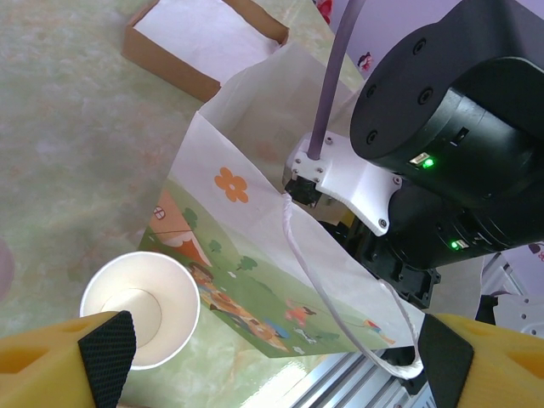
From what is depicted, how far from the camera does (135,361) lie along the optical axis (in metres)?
0.260

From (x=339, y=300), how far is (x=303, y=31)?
2.152 ft

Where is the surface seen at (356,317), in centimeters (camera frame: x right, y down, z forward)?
(5.7, 7.7, 22.4)

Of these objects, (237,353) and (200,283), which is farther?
(237,353)

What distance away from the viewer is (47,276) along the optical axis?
343 mm

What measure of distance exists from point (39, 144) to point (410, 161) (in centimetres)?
42.1

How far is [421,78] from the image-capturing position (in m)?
0.119

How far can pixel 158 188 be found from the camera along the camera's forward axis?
0.433m

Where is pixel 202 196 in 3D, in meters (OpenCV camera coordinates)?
(-0.045, -0.005, 0.217)

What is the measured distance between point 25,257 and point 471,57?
1.339 ft

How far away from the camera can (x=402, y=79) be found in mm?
130

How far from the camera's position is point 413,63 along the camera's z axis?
0.127m

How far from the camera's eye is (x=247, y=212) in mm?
203

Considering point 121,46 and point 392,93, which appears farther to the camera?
point 121,46

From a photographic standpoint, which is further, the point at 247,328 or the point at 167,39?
the point at 167,39

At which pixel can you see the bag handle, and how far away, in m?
(323, 297), 0.223 m

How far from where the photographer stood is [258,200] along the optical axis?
19.0 cm

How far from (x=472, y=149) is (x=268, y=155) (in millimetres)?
221
